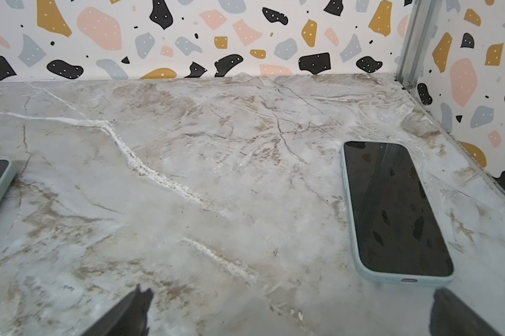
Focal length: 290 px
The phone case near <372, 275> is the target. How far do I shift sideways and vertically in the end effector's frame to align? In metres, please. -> 0.061 metres right, 0.089 metres down.
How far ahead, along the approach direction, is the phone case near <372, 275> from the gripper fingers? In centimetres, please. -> Approximately 8.3 centimetres.
